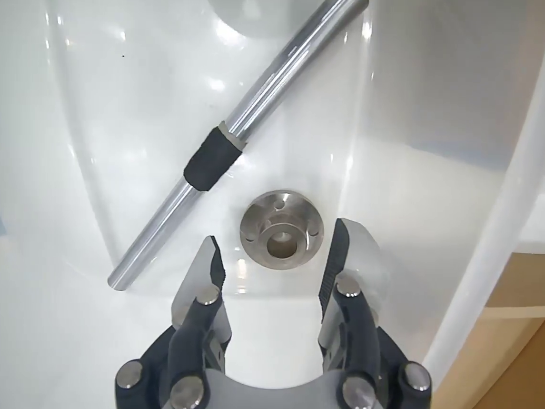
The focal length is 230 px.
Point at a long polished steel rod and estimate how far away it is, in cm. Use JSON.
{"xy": [223, 145], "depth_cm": 12.8}
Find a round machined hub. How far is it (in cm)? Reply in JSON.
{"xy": [281, 227], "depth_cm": 15.8}
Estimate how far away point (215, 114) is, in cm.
14.6
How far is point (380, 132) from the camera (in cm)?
14.6
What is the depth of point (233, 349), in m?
0.22
